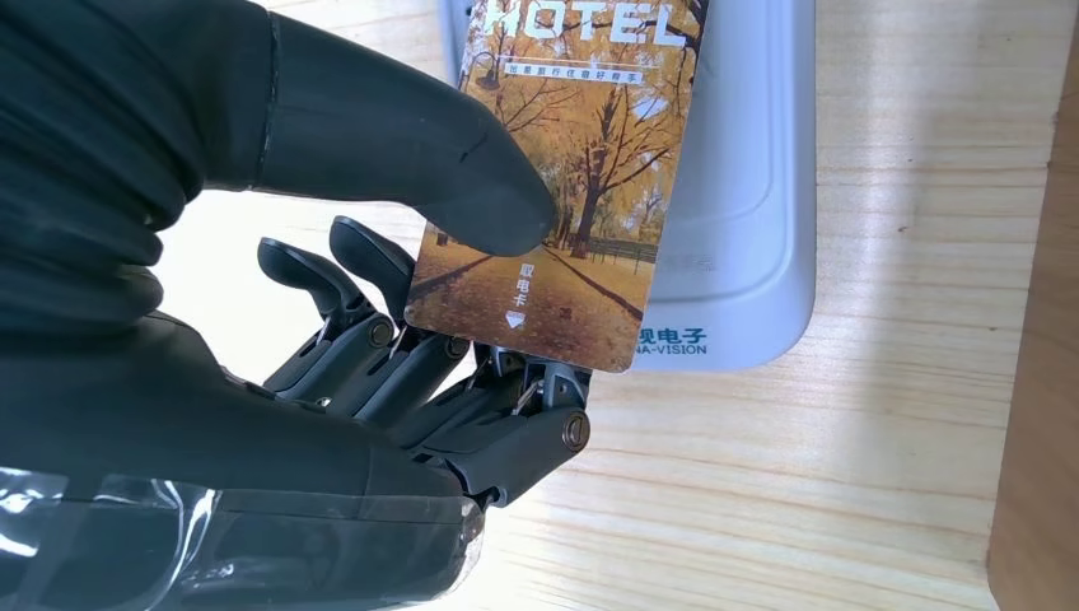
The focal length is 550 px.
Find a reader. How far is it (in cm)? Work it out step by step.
Location: (755, 191)
Endpoints: (677, 177), (814, 200)
Size in the image = sqrt((814 - 677)^2 + (200 - 177)^2) = 139 px
True size: about 3.0 cm
Depth = focal length * true size / size in the image = 550 * 3.0 / 139 = 11.9 cm
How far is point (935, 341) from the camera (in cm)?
14.6
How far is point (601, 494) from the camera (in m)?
0.189
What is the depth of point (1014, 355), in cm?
14.1
